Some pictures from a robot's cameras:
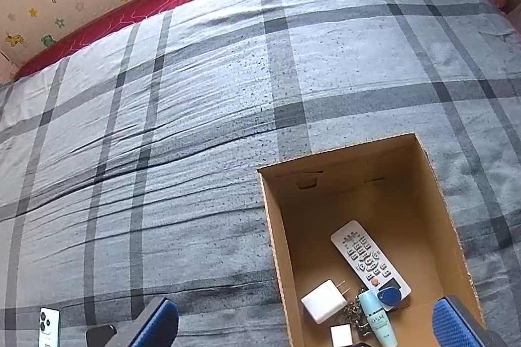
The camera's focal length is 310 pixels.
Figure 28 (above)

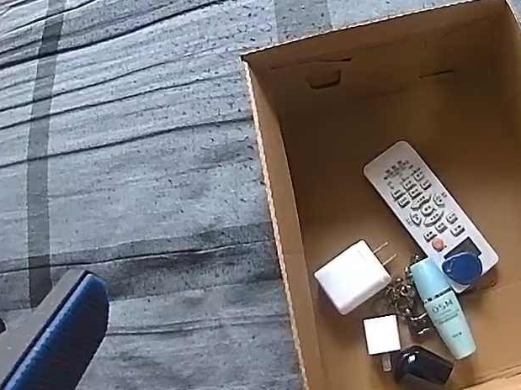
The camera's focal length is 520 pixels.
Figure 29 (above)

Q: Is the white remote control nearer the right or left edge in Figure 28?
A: Right
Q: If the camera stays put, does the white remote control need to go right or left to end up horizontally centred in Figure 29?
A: Left
